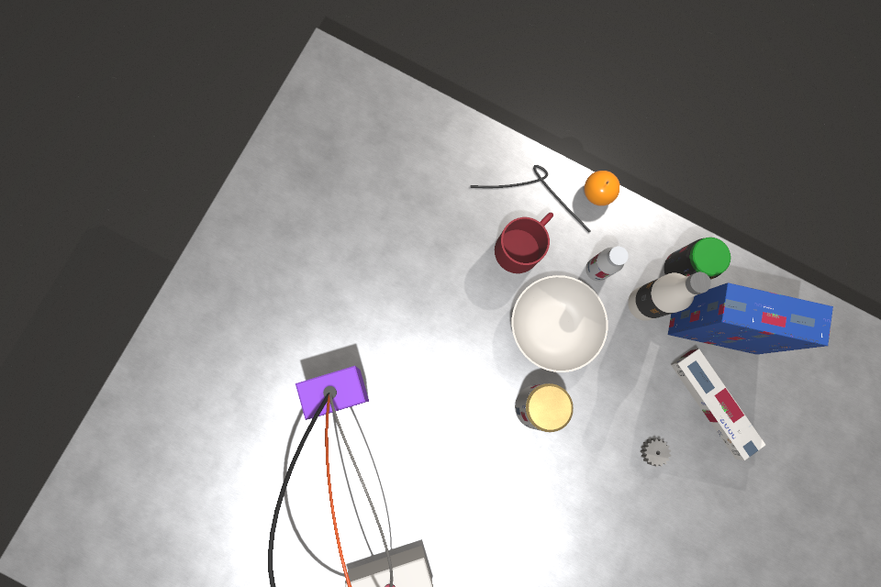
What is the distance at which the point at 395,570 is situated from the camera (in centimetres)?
106.8

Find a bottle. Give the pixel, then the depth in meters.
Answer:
[607, 263], 1.149 meters

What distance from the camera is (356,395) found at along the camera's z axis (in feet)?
3.41

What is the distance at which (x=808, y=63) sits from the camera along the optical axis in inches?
85.54

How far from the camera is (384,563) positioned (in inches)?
43.88

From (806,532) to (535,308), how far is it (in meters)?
0.59

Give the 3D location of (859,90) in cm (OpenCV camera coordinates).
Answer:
(126.6, -61.4, 217.0)

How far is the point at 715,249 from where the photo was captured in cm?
113.7

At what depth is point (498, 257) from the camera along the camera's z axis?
1.21 meters

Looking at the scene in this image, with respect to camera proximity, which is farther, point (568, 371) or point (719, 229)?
point (719, 229)

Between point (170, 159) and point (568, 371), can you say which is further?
point (170, 159)

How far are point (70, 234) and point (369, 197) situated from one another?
1.15 meters

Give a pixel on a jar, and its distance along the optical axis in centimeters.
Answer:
[699, 259], 113.4 centimeters

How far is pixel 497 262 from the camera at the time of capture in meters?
1.24

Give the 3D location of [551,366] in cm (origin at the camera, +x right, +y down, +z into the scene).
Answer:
(18.3, 12.1, 118.7)

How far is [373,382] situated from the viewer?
119.8cm

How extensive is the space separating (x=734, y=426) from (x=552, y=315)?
1.152ft

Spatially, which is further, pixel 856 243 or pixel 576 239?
pixel 856 243

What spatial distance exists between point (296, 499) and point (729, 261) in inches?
31.08
